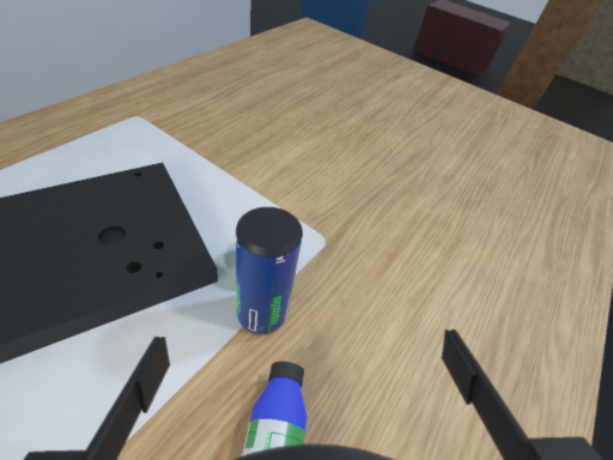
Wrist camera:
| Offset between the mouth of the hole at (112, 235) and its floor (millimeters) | 6 mm |
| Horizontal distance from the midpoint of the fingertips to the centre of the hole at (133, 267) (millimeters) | 221 mm |
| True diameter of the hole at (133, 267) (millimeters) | 14 mm |
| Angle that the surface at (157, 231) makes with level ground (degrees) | 0 degrees |
